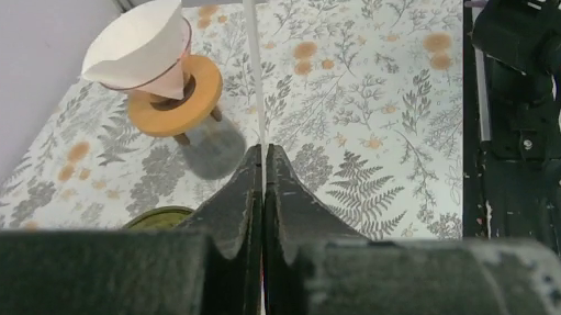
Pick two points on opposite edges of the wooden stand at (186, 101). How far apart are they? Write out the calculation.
Physical size: about 10.8 cm
Edges: (140, 130), (220, 80)
Apparent size = sqrt((220 - 140)^2 + (130 - 80)^2) = 94 px
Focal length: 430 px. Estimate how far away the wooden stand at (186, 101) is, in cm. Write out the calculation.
Distance from the camera = focal length * physical size / apparent size = 430 * 10.8 / 94 = 49.4 cm
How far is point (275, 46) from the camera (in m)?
0.734
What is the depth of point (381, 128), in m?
0.564
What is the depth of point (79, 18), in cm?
88.6
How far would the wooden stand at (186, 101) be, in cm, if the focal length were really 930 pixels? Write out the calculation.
Distance from the camera = focal length * physical size / apparent size = 930 * 10.8 / 94 = 106.9 cm
